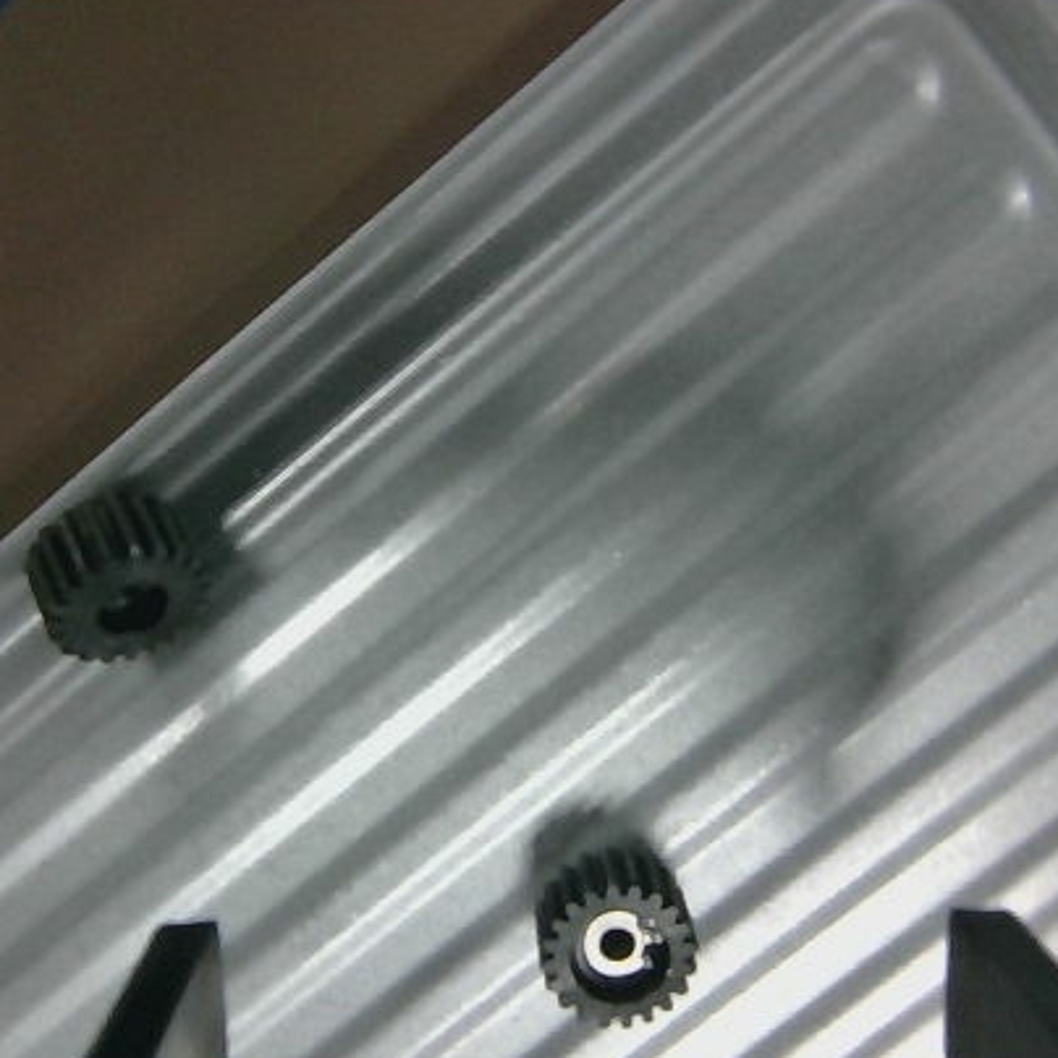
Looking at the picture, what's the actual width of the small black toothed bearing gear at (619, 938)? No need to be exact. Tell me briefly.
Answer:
Around 2 cm across.
